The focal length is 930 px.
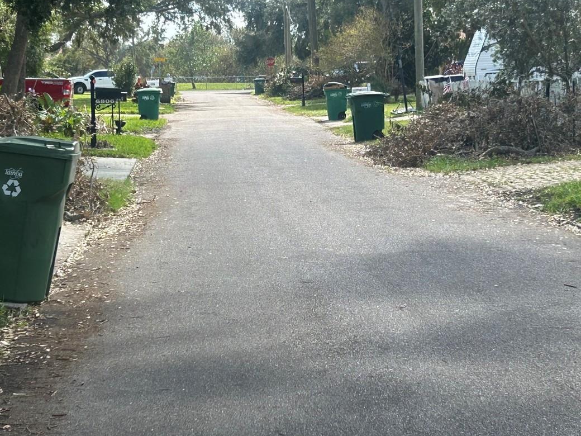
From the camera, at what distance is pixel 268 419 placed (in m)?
4.90

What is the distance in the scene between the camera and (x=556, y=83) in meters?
20.0

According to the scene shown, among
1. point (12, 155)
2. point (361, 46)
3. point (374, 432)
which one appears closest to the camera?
point (374, 432)

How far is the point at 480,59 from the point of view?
3275 cm

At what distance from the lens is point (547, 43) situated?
19.3 metres

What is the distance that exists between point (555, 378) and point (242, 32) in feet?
246

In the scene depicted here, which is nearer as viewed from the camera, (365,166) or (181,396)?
(181,396)

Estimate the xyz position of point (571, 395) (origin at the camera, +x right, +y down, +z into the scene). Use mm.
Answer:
(1543, 972, 5150)

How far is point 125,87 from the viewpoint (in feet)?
159

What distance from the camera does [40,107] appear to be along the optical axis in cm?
1720

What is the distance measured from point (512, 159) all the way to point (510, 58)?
3773 mm

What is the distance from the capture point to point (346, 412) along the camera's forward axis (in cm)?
498

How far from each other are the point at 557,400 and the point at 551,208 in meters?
6.93

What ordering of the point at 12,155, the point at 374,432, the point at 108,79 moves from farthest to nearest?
1. the point at 108,79
2. the point at 12,155
3. the point at 374,432

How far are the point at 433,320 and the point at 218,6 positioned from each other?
123 ft

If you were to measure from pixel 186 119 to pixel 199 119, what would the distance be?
57 cm

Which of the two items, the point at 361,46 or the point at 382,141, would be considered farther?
the point at 361,46

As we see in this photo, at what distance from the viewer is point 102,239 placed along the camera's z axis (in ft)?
34.4

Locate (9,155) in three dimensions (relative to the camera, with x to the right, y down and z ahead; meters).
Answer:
(-2.06, -0.46, 6.83)

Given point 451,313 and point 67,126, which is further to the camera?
point 67,126

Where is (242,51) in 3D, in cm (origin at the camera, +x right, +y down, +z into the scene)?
(-411, -1412, 7860)

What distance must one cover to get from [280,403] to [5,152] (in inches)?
119

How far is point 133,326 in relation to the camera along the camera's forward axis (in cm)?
682
